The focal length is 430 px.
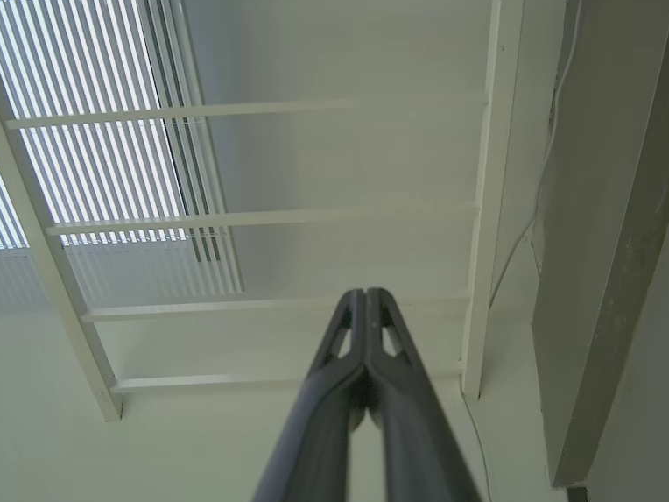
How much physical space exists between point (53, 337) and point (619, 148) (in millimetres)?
1319

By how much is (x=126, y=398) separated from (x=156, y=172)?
0.552 m

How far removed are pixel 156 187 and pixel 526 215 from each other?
84.4cm

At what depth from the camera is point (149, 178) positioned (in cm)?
93.1

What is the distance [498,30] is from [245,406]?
3.034 ft

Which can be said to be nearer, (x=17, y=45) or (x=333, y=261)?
(x=17, y=45)

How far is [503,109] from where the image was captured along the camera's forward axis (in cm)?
69.7

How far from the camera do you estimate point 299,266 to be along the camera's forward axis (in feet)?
3.636

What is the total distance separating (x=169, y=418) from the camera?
101.1 cm

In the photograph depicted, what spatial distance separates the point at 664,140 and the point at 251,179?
2.631ft

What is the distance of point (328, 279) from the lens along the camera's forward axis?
1.119m

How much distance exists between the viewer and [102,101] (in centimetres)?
84.8

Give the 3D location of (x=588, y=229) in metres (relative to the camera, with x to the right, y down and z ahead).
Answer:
(0.453, -0.037, 0.739)

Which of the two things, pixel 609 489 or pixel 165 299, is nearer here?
pixel 609 489

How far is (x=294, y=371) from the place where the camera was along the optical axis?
1.022 m

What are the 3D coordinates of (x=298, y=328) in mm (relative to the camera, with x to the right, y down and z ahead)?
(-89, 194, 1060)

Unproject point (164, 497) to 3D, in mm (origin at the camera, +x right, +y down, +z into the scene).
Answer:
(-384, 556, 942)

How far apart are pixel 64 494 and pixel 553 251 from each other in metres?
1.225

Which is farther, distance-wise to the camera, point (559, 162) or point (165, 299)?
point (165, 299)

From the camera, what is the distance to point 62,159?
893 millimetres

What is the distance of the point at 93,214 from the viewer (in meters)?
0.962
